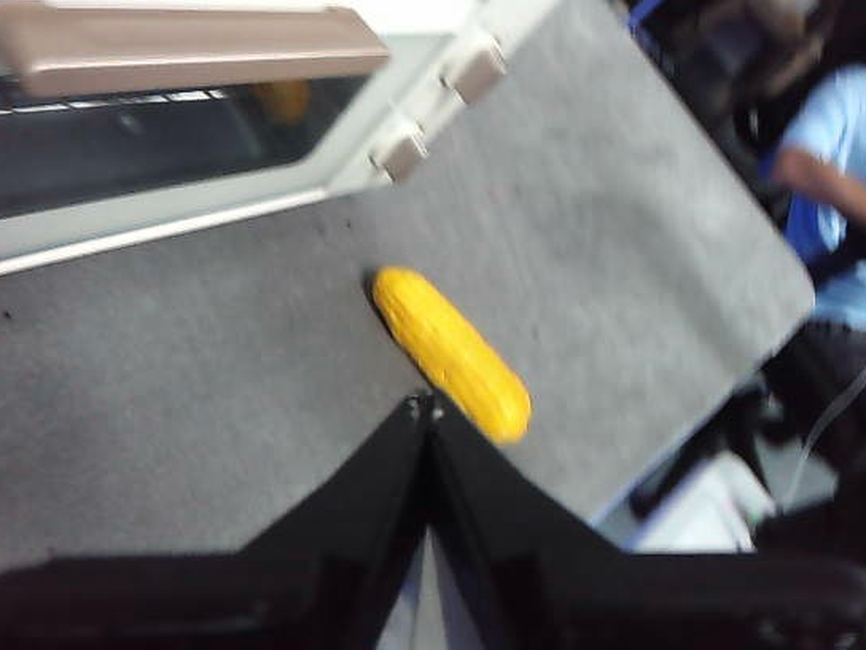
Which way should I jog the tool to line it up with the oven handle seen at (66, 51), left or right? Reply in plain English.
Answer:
The lateral correction needed for the oven handle seen at (66, 51) is to the left.
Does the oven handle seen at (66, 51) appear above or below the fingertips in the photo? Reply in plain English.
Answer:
In the photo, the oven handle seen at (66, 51) is above the fingertips.
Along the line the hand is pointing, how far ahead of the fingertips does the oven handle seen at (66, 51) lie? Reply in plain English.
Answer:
Projected onto the approach axis, the distance from the fingertips to the oven handle seen at (66, 51) comes to 97 millimetres.
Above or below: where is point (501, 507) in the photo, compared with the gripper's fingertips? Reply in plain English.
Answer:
Point (501, 507) appears below the gripper's fingertips in the photo.
